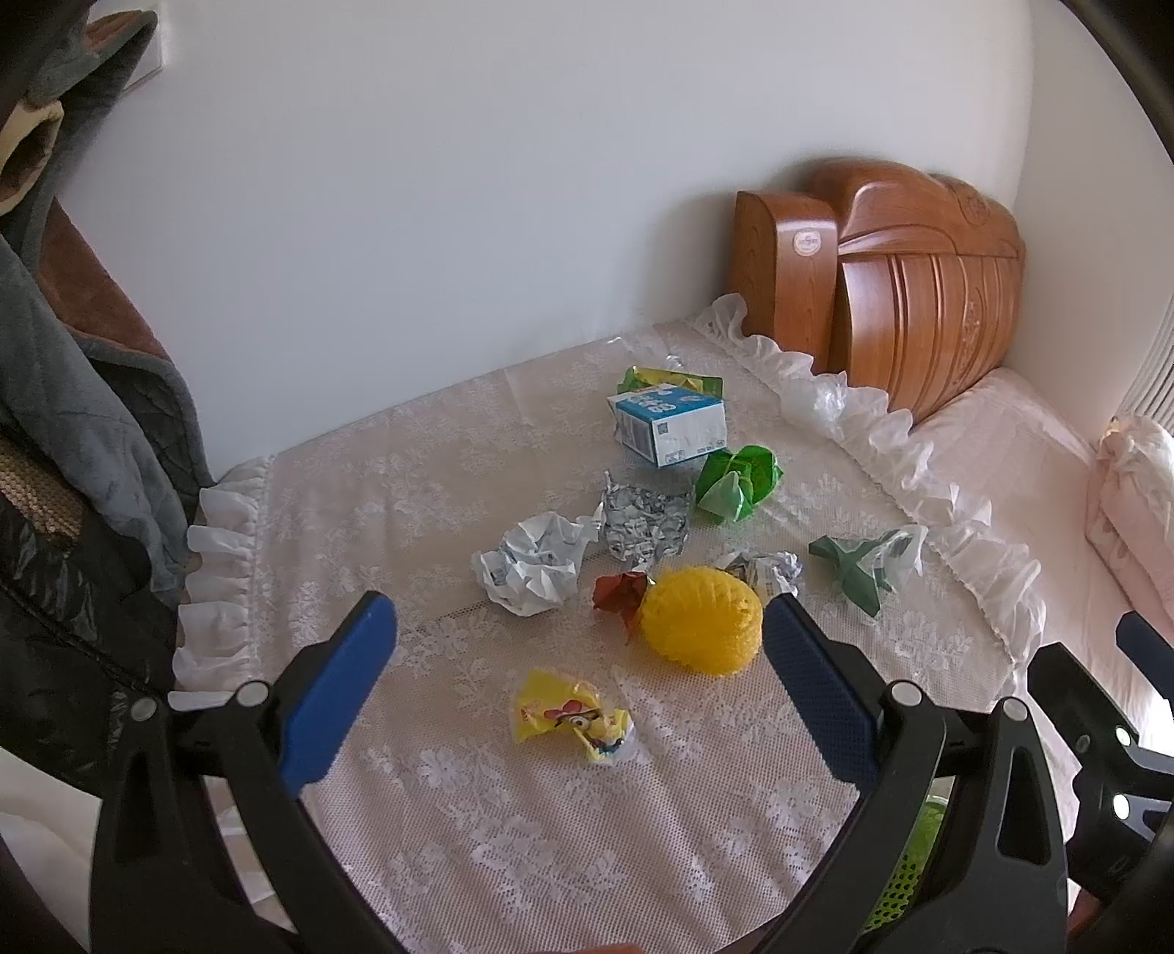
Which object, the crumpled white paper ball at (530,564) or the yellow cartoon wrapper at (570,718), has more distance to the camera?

crumpled white paper ball

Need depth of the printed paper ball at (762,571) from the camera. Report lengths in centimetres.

26.4

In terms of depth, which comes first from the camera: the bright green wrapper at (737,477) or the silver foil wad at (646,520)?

bright green wrapper

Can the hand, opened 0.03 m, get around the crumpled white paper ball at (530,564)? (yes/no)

no

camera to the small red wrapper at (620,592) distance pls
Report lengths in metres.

0.294

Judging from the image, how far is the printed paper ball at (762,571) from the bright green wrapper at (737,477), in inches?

2.7

